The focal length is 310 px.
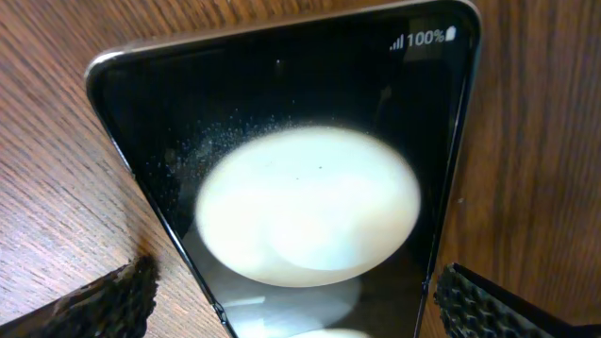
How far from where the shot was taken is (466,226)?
3.43 inches

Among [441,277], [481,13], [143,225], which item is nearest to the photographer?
[481,13]

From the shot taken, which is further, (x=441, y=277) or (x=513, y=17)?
(x=441, y=277)

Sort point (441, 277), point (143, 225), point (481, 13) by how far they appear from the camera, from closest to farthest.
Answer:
point (481, 13), point (143, 225), point (441, 277)

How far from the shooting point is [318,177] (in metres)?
0.07

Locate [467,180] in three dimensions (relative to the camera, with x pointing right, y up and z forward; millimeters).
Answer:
(42, -3, 77)

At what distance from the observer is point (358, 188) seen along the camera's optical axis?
0.238 ft

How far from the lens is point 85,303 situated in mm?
67

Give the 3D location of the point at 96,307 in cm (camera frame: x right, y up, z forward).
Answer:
(-4.7, -3.2, 7.1)

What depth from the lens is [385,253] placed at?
0.288 ft

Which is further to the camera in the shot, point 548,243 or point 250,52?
point 548,243

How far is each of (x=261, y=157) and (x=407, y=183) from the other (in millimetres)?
36

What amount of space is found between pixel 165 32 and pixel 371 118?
4.2 cm

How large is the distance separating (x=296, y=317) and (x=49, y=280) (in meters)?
0.08

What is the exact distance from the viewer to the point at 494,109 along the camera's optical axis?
0.07 m

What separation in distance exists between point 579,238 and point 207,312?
122mm

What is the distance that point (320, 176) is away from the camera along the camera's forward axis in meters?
0.07

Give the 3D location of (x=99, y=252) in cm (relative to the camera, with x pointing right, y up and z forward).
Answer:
(-5.6, -2.3, 8.4)

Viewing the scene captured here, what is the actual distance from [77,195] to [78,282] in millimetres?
36

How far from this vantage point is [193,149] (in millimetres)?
64

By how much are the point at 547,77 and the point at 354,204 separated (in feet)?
0.16

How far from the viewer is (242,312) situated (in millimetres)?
99

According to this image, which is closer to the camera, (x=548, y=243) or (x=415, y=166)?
(x=415, y=166)
